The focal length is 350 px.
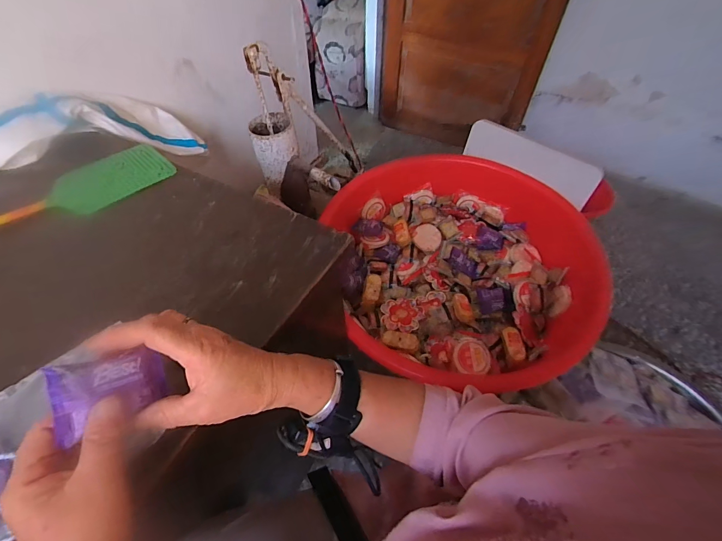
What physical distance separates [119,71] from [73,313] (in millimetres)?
602

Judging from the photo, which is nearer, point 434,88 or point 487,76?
point 487,76

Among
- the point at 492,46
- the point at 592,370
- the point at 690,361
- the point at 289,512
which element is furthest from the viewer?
the point at 492,46

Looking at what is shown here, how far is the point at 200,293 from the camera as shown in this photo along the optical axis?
43.7 centimetres

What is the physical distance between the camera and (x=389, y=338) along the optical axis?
0.751 meters

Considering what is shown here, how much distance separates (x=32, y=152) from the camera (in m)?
0.599

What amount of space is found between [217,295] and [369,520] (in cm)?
32.8

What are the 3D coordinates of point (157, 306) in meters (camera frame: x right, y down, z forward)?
(-0.249, 0.044, 0.431)

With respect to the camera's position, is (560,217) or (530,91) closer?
(560,217)

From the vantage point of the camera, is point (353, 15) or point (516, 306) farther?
point (353, 15)

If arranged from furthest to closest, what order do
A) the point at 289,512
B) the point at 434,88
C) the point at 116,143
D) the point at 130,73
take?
the point at 434,88
the point at 130,73
the point at 116,143
the point at 289,512

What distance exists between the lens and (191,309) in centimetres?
42.4

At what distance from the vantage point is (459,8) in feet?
4.701

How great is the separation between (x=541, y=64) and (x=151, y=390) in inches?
64.96

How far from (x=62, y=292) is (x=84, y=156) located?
0.339 meters

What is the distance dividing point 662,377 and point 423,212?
2.407ft

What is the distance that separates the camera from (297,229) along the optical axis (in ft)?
1.633

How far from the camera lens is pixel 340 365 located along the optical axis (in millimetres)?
362

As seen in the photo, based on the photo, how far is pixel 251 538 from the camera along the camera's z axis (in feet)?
1.355

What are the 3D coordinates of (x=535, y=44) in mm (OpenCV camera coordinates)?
(653, -842, 1318)

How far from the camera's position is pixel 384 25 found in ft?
5.296

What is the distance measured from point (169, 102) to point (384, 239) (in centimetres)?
61.5

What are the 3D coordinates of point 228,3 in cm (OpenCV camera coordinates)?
(-32.7, -65.9, 87.2)
